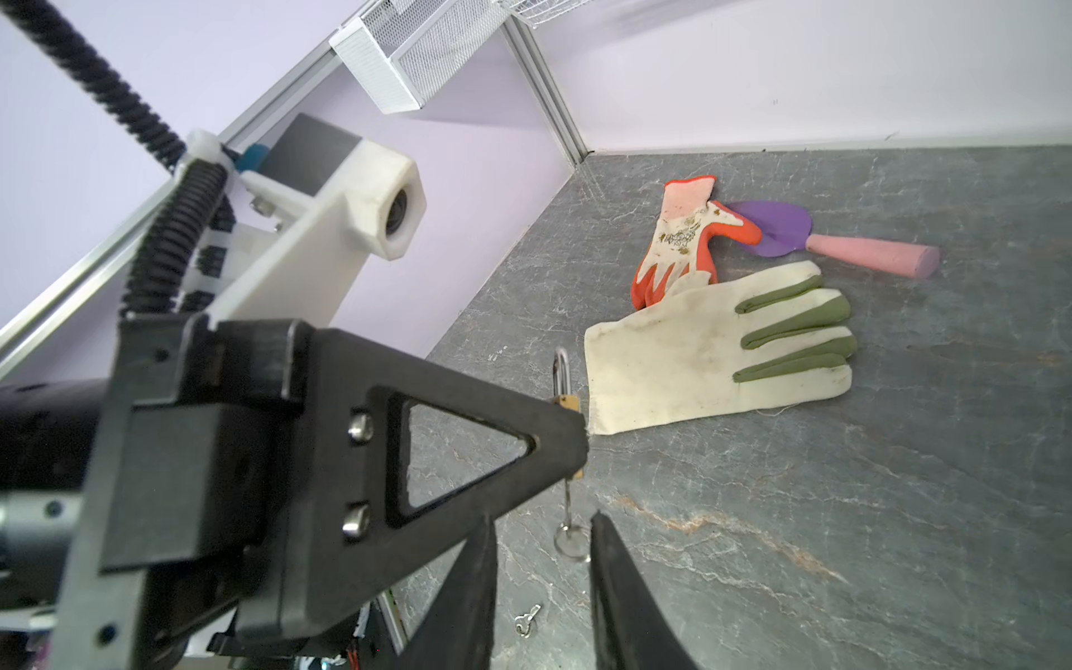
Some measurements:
Q1. If a sensor reports each object's distance from the lens in meters, which reading would be lower, the orange glove at (x=694, y=219) or the pink handle?
A1. The pink handle.

Q2. To focus on the pink handle instead of the orange glove at (x=694, y=219), should a photographer set the lens nearer or farther?
A2. Nearer.

Q3. If someone behind the camera can't find the pink handle, should I say check to the left or right of the orange glove at (x=694, y=219)?
A3. Right.

Q4. To tow the pink handle further from the centre of the photo, which side of it should the rope be tied to, left or right?
A4. Right.

Q5. With the camera held level facing south, which way from centre lies the cream-and-green glove at (x=742, y=345), west or east?
A5. West.

Q6. Suppose the picture is drawn on a screen starting at its top row. Which shows up first, the cream-and-green glove at (x=742, y=345) or the orange glove at (x=694, y=219)?
A6. The orange glove.

